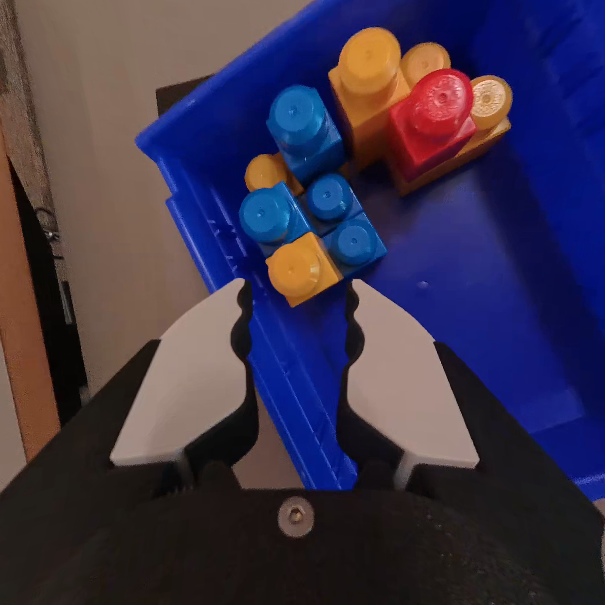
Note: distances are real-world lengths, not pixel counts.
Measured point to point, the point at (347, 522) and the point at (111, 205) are 31.8 cm apart.
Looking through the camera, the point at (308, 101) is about 14.3 cm away.
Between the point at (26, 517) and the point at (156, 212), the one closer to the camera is the point at (26, 517).
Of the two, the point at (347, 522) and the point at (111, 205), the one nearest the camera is the point at (347, 522).
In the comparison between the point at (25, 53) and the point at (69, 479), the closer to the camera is the point at (69, 479).
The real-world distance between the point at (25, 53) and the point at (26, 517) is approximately 40.4 cm.
